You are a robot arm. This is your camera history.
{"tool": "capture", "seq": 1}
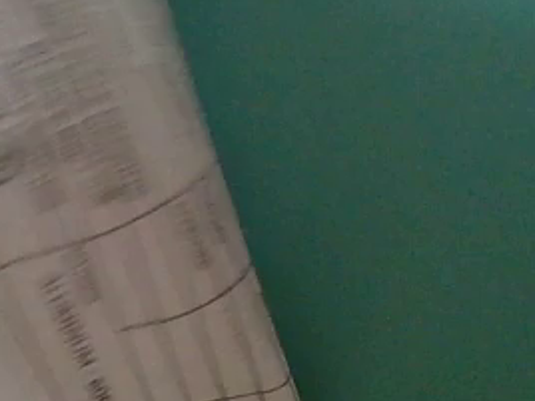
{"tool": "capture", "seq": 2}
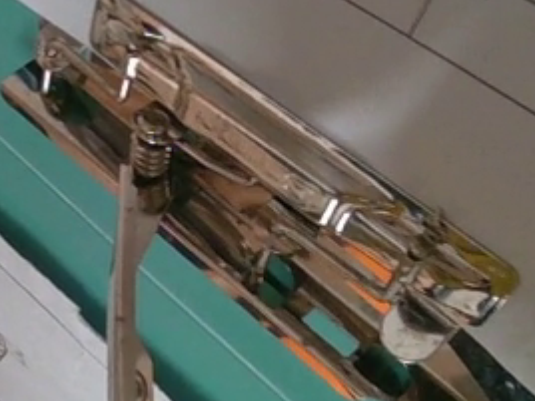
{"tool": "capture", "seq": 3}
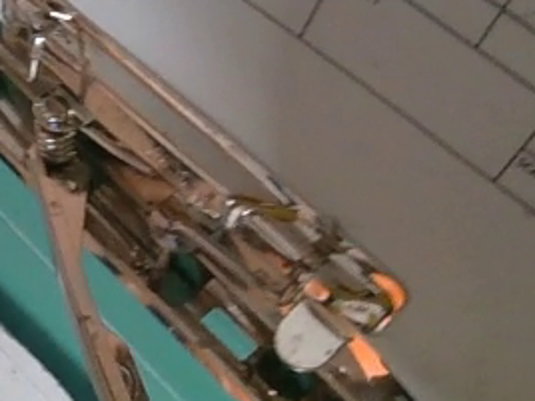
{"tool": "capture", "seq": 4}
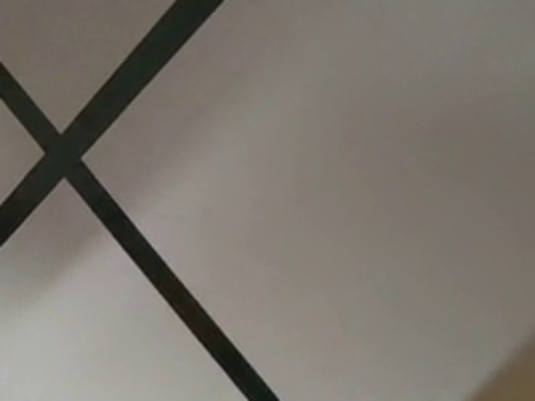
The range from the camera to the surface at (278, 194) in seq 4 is 9.0 cm.
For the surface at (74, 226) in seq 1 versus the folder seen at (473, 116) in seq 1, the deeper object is the surface at (74, 226) in seq 1.
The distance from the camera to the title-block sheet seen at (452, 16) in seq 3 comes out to 8.0 cm.
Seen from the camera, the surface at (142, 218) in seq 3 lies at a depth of 11.8 cm.
